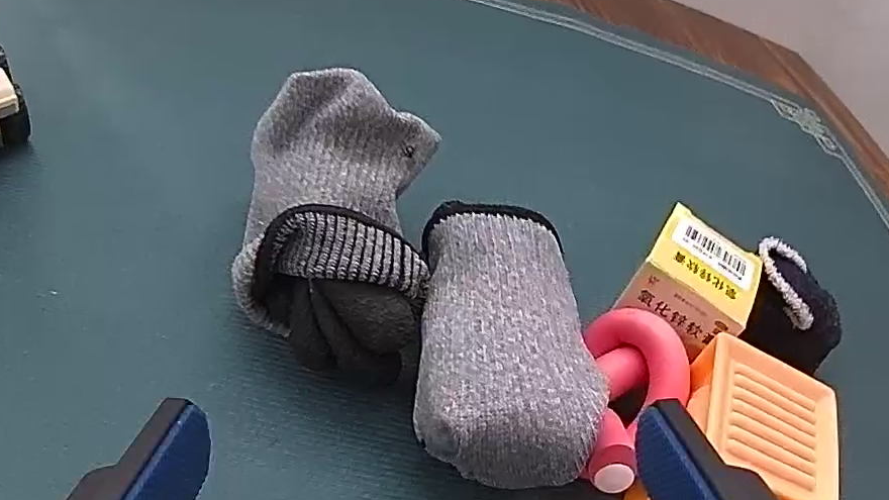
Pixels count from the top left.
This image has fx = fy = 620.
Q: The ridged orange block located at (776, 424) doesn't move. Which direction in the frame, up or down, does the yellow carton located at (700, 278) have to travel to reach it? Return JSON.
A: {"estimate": "down"}
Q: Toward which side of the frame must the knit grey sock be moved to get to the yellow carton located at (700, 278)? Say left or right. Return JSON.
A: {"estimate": "right"}
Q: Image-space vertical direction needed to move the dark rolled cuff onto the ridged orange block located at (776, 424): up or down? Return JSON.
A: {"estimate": "down"}
